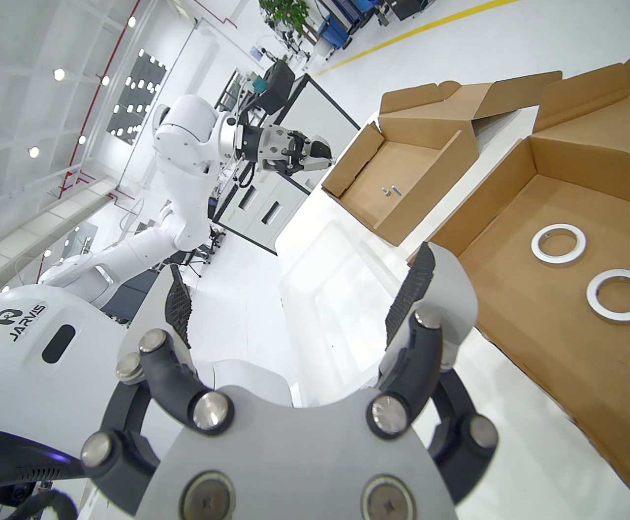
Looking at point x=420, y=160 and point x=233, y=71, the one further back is point x=233, y=71.
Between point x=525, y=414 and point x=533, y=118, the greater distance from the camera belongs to point x=533, y=118.
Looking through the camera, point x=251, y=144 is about thirty-eight centimetres away.
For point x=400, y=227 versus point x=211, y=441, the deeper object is point x=400, y=227.
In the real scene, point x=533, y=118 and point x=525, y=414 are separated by forty-two centimetres, point to point.
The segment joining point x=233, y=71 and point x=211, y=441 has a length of six hundred fourteen centimetres.
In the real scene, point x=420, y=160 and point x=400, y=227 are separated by nineteen centimetres, point to point.
